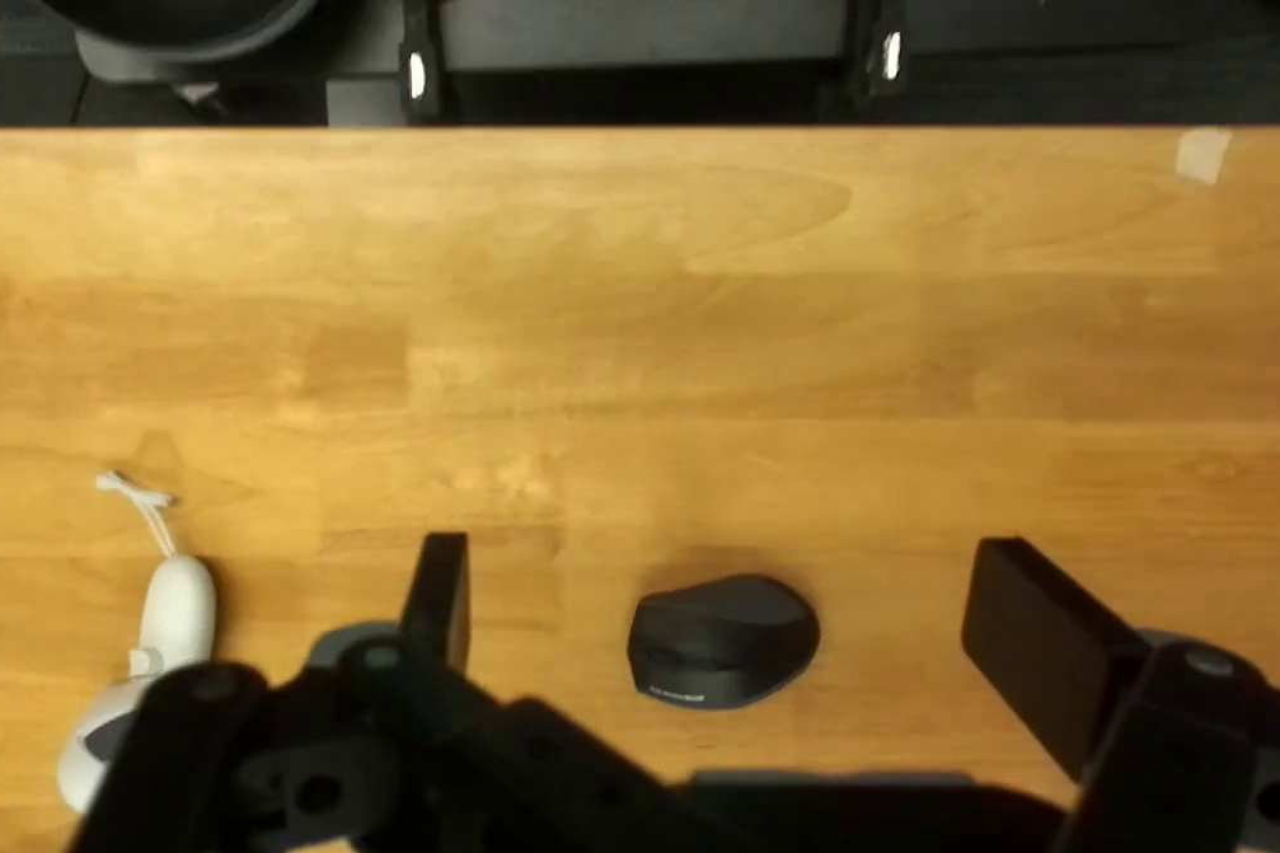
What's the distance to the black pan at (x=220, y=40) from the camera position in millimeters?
445 mm
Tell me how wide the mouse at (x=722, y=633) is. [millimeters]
67 mm
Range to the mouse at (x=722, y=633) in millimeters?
489 mm
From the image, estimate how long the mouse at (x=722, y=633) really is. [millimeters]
104 mm
